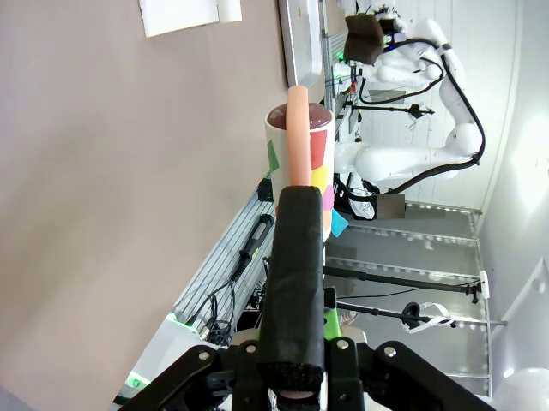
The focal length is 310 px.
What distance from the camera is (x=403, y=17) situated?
2964mm

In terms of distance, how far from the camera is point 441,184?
13.098ft

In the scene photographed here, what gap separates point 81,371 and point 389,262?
370.2cm

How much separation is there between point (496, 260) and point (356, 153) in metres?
3.176

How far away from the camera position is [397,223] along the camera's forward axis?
4035 millimetres

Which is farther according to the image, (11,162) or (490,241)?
(490,241)

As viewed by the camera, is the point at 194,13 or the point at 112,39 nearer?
the point at 112,39

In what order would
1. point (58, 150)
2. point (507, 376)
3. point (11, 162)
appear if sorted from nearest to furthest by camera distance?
point (11, 162) → point (58, 150) → point (507, 376)

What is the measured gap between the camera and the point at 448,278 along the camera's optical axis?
3217mm

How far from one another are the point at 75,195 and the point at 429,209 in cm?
462.9

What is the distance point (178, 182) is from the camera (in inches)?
15.69

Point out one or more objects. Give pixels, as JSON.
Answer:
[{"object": "roll", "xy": [301, 154]}]

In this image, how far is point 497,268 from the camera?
2951 mm

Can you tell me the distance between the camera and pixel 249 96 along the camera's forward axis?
1.812ft

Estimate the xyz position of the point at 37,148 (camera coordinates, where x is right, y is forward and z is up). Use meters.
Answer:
(-0.197, 0.201, 0.051)

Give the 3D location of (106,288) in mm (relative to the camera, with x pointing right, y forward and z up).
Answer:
(-182, 296, -86)

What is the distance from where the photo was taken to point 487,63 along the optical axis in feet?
9.262

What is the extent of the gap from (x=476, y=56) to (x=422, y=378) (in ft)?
13.460
